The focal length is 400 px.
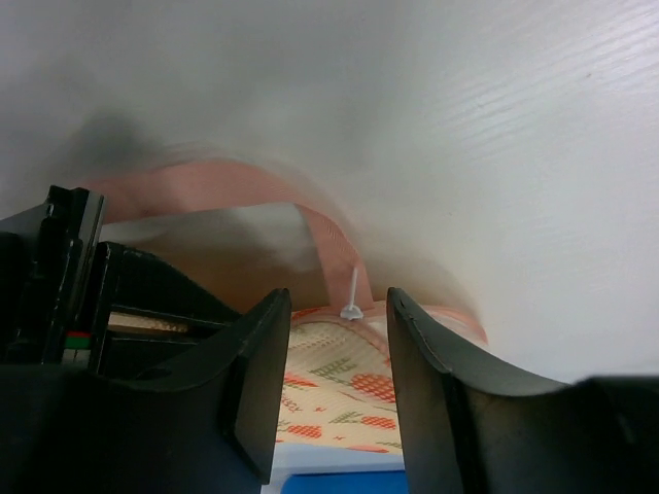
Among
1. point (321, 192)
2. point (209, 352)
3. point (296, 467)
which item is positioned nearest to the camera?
point (209, 352)

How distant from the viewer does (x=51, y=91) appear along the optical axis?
6.07 inches

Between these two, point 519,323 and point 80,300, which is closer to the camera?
point 80,300

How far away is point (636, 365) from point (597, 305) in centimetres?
7.4

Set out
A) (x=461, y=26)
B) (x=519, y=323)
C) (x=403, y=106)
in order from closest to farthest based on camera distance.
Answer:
1. (x=461, y=26)
2. (x=403, y=106)
3. (x=519, y=323)

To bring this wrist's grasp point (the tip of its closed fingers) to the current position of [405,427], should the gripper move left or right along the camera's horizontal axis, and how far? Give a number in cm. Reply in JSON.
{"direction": "right", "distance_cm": 2.0}

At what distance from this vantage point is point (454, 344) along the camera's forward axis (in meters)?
0.09

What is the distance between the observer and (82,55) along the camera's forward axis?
0.14 metres

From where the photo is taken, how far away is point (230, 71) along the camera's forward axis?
0.462ft

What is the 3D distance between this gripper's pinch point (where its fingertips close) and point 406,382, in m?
0.04

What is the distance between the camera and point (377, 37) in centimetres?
12.6

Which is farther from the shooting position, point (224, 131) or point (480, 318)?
point (480, 318)

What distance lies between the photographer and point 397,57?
130 millimetres

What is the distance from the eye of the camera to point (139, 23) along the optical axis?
0.431 ft

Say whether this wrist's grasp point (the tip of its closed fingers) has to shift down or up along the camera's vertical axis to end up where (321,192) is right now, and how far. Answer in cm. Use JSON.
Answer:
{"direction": "up", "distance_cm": 4.5}

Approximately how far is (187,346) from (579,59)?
0.560ft

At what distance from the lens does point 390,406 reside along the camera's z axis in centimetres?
20.3

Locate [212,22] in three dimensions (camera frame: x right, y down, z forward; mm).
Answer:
(-40, -75, 129)

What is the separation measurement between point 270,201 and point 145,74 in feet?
0.23

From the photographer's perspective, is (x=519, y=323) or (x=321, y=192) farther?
(x=519, y=323)

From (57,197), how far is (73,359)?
2.11 inches

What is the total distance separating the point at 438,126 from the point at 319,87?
46 mm

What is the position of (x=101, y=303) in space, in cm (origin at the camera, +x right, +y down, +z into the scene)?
(-7.8, 1.8, 13.2)

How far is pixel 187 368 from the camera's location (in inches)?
2.96

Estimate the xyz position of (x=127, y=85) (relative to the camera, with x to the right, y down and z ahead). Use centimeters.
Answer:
(-7.9, -6.2, 14.9)

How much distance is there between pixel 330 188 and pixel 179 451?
132 mm

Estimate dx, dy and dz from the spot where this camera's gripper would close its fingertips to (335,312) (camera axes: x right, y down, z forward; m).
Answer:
(-0.001, 0.010, 0.039)
